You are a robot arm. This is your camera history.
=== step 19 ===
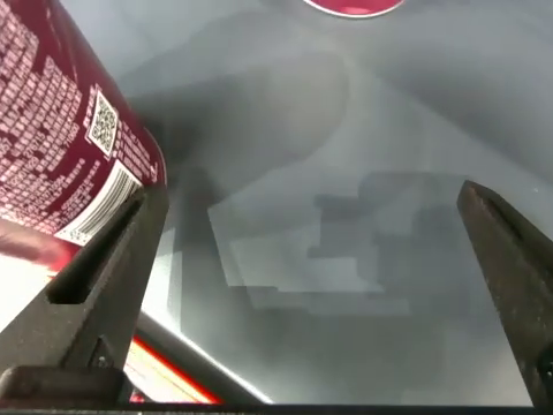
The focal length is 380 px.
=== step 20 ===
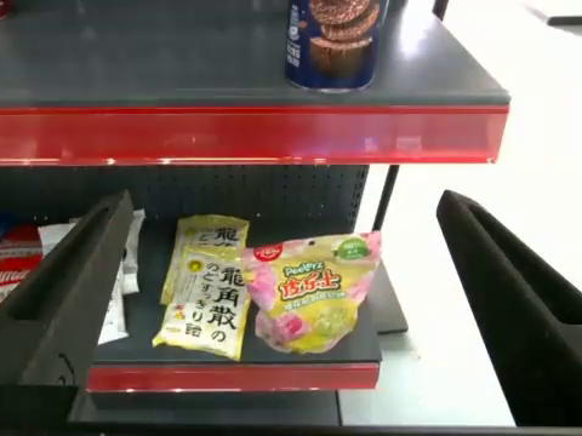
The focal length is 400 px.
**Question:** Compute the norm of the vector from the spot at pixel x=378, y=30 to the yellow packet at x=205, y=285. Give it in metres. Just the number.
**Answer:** 0.484

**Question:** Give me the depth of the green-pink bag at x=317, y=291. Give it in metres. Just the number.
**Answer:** 0.539

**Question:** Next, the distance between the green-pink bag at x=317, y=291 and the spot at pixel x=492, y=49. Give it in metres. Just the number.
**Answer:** 2.863

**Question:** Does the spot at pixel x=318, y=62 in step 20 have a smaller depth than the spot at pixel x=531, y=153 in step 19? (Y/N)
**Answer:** N.

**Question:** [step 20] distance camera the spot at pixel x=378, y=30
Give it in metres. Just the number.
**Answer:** 0.268

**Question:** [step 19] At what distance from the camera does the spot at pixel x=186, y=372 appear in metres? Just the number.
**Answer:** 0.137

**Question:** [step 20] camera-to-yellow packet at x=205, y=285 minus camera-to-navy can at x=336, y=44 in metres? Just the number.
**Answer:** 0.385

